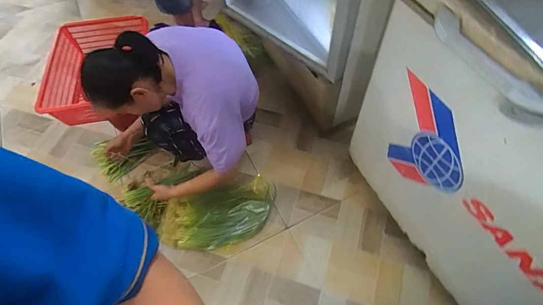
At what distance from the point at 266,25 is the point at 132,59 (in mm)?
786

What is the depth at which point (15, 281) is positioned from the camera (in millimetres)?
167

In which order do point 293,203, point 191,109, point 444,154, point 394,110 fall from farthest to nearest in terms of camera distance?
1. point 293,203
2. point 394,110
3. point 191,109
4. point 444,154

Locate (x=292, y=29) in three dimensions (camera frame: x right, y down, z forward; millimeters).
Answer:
(100, -573, 1520)

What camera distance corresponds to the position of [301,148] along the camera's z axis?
1.409m

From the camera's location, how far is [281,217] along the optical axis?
4.168 ft

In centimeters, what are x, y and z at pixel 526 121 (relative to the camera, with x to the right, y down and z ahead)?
(45.1, -5.5, 57.7)

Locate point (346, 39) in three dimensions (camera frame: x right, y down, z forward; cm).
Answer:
(23.1, -34.8, 100.4)

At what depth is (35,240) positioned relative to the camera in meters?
0.188

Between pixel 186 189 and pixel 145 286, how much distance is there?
2.643 feet

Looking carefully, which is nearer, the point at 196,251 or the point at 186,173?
the point at 196,251

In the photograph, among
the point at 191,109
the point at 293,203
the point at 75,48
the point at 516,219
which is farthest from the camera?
the point at 75,48

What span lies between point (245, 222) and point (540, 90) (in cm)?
97.1

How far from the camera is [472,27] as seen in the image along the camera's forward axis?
1.926 ft

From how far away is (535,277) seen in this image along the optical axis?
69.9 centimetres

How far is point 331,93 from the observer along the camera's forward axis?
128.5 centimetres

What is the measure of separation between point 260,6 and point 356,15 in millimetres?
610

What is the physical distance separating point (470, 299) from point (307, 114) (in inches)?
33.83

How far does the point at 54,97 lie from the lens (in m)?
1.631

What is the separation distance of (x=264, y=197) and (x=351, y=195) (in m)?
0.349

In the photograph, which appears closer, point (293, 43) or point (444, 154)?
point (444, 154)

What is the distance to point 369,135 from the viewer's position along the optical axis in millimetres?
1211

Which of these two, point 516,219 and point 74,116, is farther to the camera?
point 74,116
